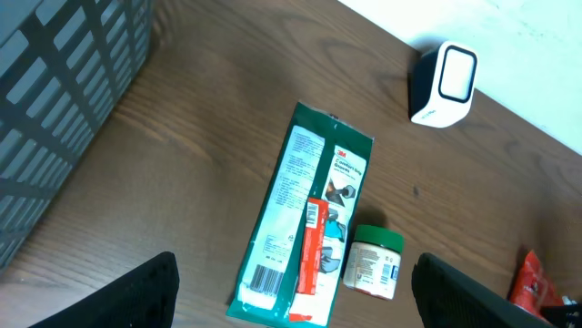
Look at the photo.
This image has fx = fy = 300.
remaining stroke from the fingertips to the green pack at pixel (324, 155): 32.3 cm
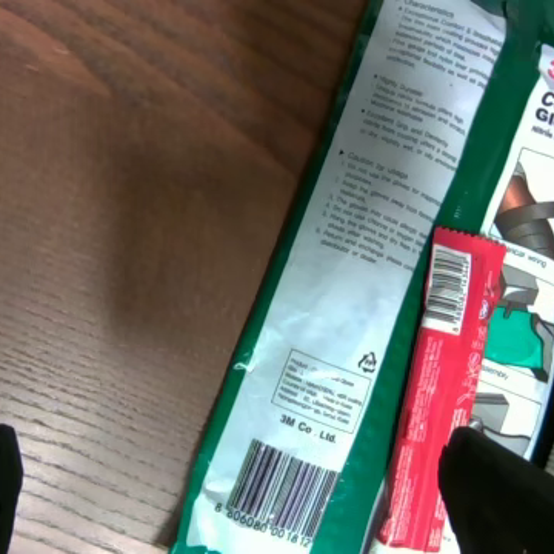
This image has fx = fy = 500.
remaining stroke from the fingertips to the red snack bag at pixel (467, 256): 10.9 cm
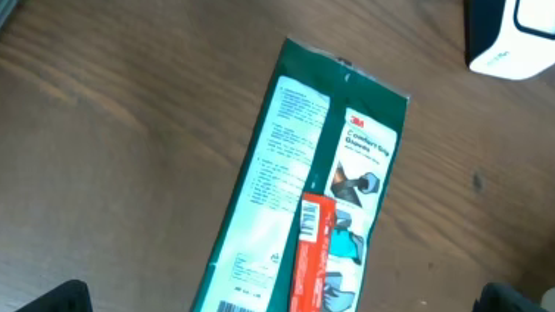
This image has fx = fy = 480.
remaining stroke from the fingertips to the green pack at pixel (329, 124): 32.3 cm
